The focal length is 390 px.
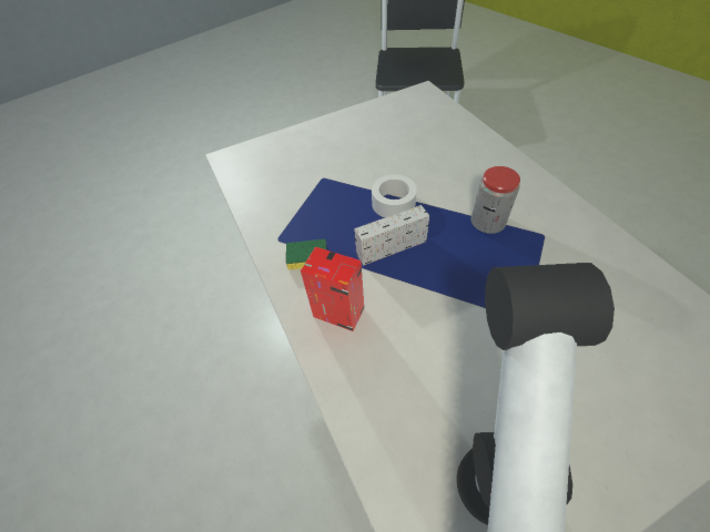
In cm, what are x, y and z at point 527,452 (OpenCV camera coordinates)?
(15.8, 17.1, 35.8)

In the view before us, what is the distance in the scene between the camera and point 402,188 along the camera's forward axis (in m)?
1.018

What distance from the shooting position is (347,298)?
70.1 centimetres

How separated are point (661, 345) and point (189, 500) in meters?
1.405

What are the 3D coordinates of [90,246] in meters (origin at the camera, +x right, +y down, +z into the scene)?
(-1.367, -0.100, 2.019)

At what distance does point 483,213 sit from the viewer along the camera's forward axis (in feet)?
2.933

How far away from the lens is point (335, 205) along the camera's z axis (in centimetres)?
102.5

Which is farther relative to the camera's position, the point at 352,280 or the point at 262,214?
the point at 262,214

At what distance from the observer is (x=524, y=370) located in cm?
37.4

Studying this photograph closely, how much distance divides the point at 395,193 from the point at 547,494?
0.801 metres

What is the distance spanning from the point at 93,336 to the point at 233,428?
0.793 m

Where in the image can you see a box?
(392, 234)

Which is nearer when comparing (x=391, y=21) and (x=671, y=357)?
(x=671, y=357)

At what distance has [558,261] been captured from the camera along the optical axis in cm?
87.9

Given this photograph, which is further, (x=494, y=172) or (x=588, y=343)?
(x=494, y=172)

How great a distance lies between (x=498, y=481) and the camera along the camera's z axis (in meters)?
0.373

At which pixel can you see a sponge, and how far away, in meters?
(301, 252), 0.897 meters

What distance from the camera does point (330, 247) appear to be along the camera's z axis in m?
0.938

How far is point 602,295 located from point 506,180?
20.79 inches
